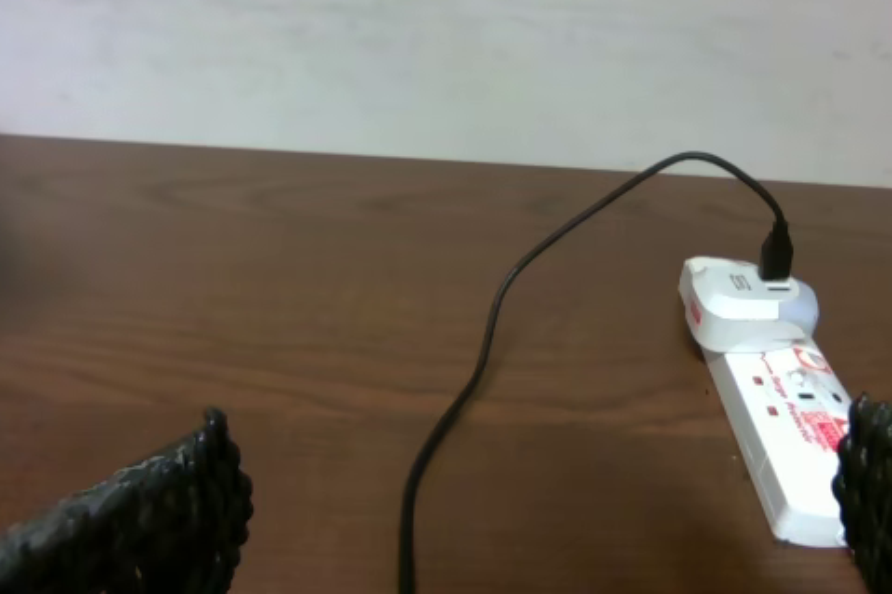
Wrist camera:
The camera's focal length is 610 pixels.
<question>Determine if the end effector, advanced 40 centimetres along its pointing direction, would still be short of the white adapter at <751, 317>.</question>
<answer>no</answer>
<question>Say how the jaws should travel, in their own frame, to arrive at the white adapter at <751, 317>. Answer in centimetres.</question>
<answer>12.0 right; 9.6 down; 21.5 forward</answer>
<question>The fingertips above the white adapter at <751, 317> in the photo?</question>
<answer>no</answer>
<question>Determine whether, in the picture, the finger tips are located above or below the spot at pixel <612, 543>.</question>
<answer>above</answer>
